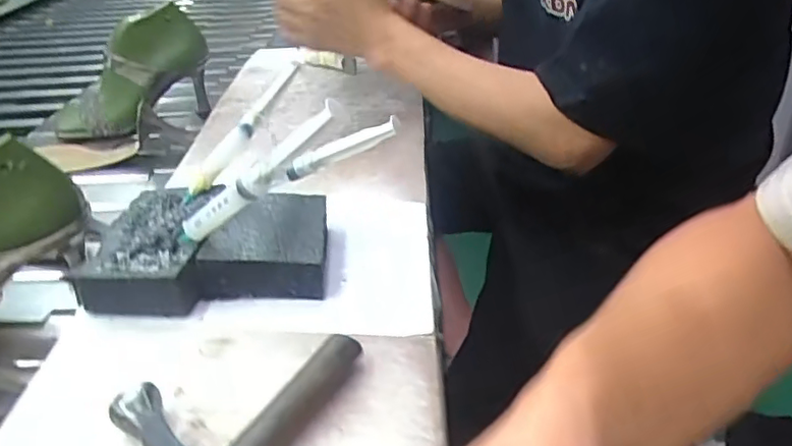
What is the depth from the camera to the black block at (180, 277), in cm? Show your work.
Edge pixels: (70, 272), (325, 255)
Actual size across the line of sight ≈ 19.5 cm
Size in pixels = √((325 − 70)² + (272 − 255)²) = 256 px
Focal length ≈ 620 px
Distance = focal length × actual size / size in pixels = 620 × 19.5 / 256 = 47.2 cm
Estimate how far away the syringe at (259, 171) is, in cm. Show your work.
Edge pixels: (182, 240), (340, 106)
Actual size across the line of sight ≈ 13.4 cm
Size in pixels = √((340 − 182)² + (240 − 106)²) = 207 px
Distance = focal length × actual size / size in pixels = 620 × 13.4 / 207 = 40.1 cm
